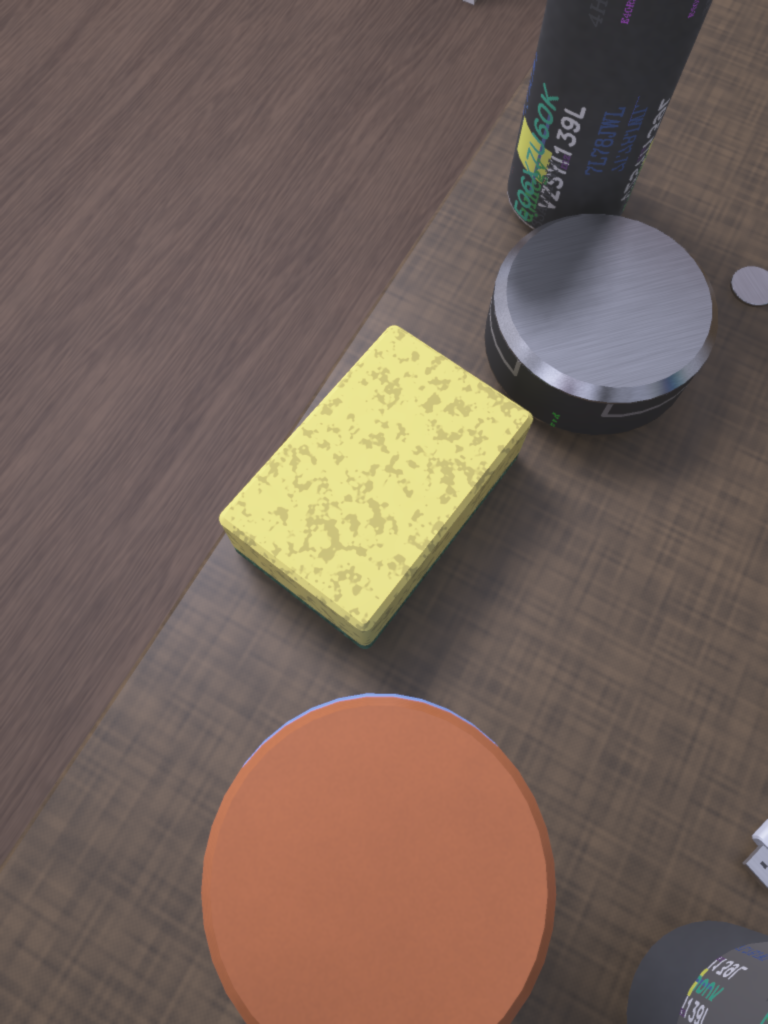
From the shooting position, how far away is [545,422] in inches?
11.98

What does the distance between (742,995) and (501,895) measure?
0.09 metres

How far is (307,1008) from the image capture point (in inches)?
5.23

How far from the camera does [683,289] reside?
0.29m

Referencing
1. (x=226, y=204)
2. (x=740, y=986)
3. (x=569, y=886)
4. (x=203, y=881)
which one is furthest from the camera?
(x=226, y=204)

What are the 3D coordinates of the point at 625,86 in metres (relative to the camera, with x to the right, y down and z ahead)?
(0.083, -0.145, 0.264)

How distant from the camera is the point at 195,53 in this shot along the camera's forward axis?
1.25 meters

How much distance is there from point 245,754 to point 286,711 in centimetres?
2.0

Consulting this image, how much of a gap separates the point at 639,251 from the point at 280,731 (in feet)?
0.78

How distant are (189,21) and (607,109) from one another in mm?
1273

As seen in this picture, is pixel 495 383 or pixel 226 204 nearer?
pixel 495 383

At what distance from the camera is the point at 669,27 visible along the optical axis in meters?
0.24

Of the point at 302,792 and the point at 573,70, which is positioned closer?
the point at 302,792

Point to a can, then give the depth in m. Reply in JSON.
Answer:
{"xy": [599, 323], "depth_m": 0.285}

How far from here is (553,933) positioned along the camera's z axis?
0.809ft

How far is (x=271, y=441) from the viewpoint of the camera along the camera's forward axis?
1.01m

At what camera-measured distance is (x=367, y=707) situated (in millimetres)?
150

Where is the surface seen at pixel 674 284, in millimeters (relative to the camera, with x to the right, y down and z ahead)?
(110, -86, 292)
